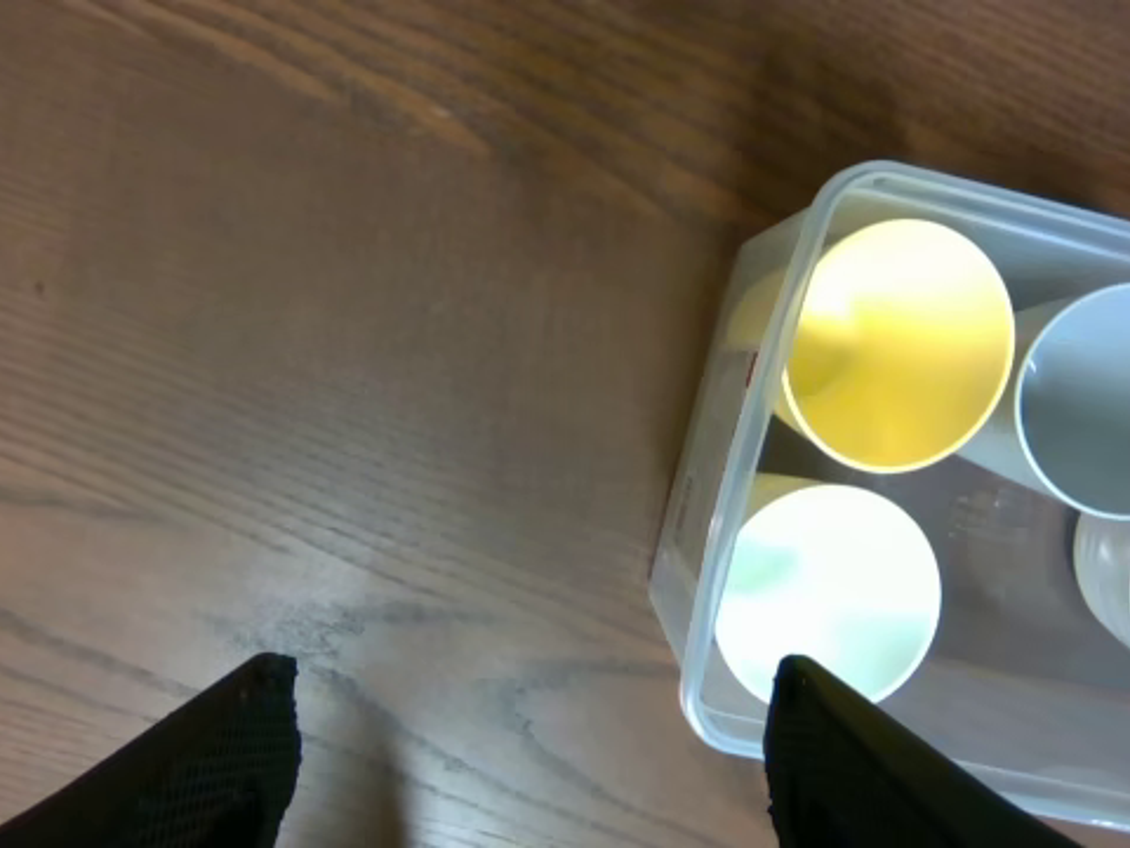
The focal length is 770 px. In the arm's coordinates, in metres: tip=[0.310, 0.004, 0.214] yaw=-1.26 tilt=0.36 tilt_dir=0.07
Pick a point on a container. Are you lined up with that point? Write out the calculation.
Container: pixel (1029, 696)
Where the gripper would land: (470, 449)
Offset right in the image ≈ 0.260 m
Offset up in the image ≈ -0.115 m
Image right, in the arm's axes = (cos(yaw), sin(yaw)) = (cos(-1.26), sin(-1.26)) = (0.306, -0.952)
Image up, in the arm's axes = (-sin(yaw), cos(yaw)) = (0.952, 0.306)
Move = offset right × image right + offset up × image up = 0.260 × (0.306, -0.952) + (-0.115) × (0.952, 0.306) = (-0.030, -0.283) m
Goal = tip + move = (0.310, 0.004) + (-0.030, -0.283) = (0.280, -0.279) m
Distance to move = √((-0.030)² + (-0.283)²) = 0.285 m
Lined up (within 0.02 m)? 0.285 ≥ 0.02, so no
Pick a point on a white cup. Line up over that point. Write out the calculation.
White cup: pixel (1114, 427)
Where the gripper would land: (470, 449)
Offset right in the image ≈ 0.231 m
Offset up in the image ≈ 0.017 m
Image right, in the arm's axes = (cos(yaw), sin(yaw)) = (cos(-1.26), sin(-1.26)) = (0.306, -0.952)
Image up, in the arm's axes = (-sin(yaw), cos(yaw)) = (0.952, 0.306)
Move = offset right × image right + offset up × image up = 0.231 × (0.306, -0.952) + 0.017 × (0.952, 0.306) = (0.087, -0.215) m
Goal = tip + move = (0.310, 0.004) + (0.087, -0.215) = (0.397, -0.211) m
Distance to move = √(0.087² + (-0.215)²) = 0.232 m
Lined up before the move (within 0.02 m)? 0.232 ≥ 0.02, so no
